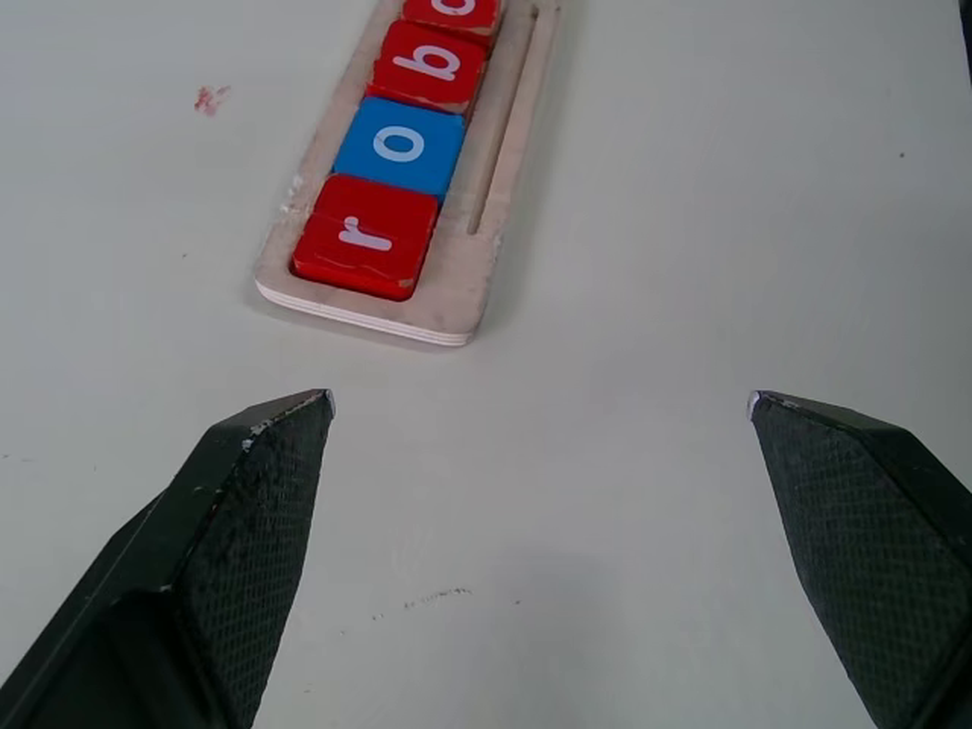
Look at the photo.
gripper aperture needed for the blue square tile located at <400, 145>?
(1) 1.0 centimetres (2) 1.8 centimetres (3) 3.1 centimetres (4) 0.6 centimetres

(3) 3.1 centimetres

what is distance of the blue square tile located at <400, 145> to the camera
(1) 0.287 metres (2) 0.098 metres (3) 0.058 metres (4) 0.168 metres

(4) 0.168 metres

